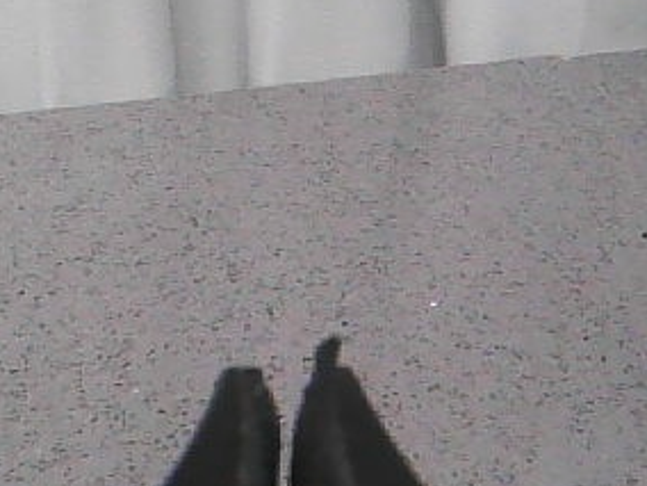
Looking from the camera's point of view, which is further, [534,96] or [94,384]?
[534,96]

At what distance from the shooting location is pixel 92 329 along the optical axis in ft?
1.391

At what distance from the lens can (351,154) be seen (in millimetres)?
535

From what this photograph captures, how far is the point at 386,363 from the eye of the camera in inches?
16.38

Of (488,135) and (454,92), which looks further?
(454,92)

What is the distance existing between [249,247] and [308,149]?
0.085 m

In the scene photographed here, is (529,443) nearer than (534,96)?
Yes

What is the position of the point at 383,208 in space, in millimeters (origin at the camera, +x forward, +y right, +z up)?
(499, 27, 15)

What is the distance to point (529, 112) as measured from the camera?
57.5 cm

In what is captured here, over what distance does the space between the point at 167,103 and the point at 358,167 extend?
112 millimetres

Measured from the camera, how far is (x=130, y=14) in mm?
540

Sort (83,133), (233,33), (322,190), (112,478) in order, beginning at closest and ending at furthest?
(112,478) < (322,190) < (83,133) < (233,33)

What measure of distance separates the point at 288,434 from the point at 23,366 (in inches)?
4.48

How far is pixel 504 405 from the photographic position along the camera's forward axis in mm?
401

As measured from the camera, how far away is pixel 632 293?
45.6 centimetres

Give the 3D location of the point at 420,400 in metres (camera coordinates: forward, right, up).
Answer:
(0.402, 0.034, -0.054)

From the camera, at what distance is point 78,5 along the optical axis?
523 mm

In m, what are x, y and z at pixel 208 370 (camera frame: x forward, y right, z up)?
(0.409, -0.041, -0.045)

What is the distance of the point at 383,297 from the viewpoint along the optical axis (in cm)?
44.8

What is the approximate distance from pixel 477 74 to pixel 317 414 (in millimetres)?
525

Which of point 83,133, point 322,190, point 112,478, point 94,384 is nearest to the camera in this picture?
point 112,478

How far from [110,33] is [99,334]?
0.181 metres

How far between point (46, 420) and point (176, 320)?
6.6cm
